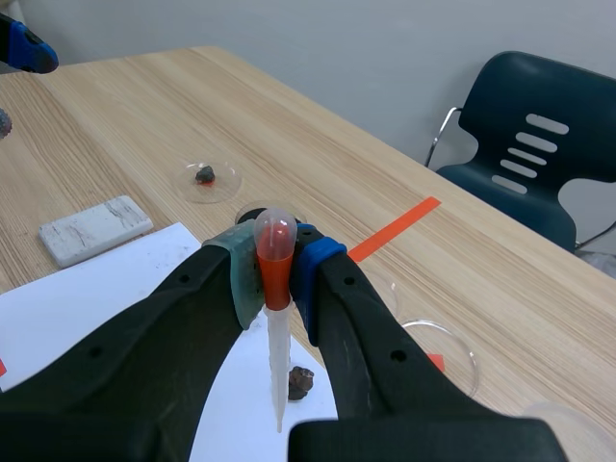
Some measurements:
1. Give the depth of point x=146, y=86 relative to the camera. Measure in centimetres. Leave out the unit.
69.5
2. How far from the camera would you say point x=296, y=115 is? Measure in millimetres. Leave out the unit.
695
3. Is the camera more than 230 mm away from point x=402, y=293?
Yes.
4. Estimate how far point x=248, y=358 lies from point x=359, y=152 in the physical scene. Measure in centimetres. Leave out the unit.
40.6
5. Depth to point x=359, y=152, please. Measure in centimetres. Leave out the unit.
63.5
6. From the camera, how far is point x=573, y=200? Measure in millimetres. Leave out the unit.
1191
